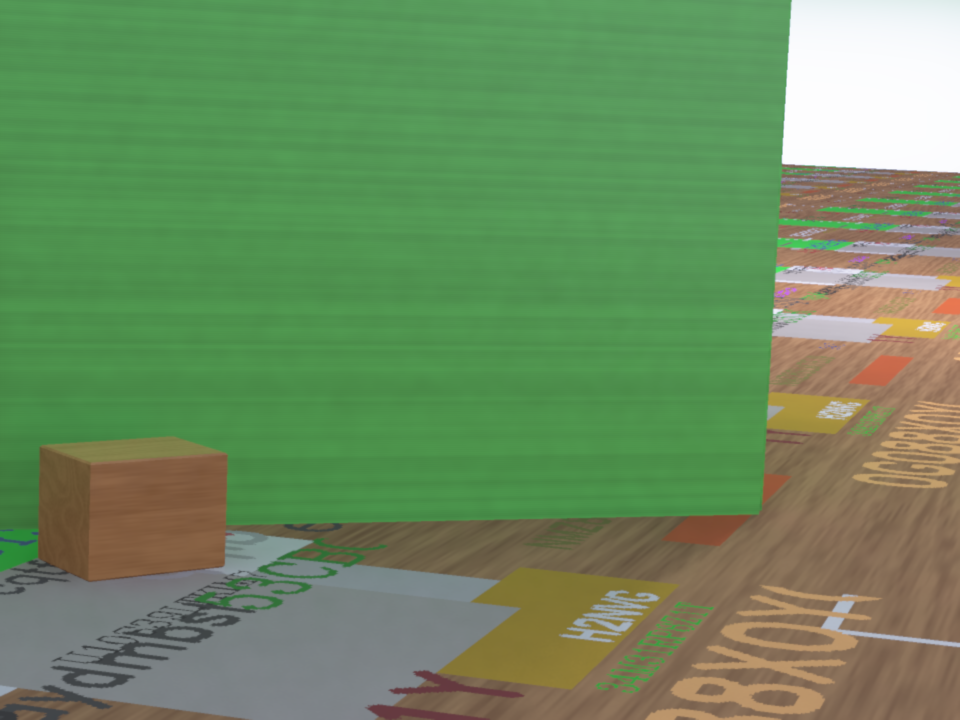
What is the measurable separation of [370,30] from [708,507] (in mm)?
170

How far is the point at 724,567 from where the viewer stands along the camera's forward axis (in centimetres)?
55.2

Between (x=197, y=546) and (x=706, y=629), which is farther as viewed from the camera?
(x=197, y=546)

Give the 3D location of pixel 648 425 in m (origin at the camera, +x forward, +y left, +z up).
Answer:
(0.613, -0.049, -0.019)

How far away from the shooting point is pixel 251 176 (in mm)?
569

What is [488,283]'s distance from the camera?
59.2 centimetres

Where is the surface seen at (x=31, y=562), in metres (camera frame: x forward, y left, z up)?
(0.524, 0.111, -0.050)

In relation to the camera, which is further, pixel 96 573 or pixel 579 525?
pixel 579 525

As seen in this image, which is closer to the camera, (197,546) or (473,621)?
(473,621)

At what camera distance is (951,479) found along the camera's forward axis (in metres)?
0.702

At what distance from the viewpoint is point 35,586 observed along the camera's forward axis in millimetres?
499

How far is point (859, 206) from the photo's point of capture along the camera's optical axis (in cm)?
280.8

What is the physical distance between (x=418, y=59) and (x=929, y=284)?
1.010 m

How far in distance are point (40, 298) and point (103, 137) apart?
0.045 meters

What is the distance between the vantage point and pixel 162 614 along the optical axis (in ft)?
1.567

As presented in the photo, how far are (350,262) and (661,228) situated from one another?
3.60 inches

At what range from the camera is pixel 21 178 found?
1.806ft
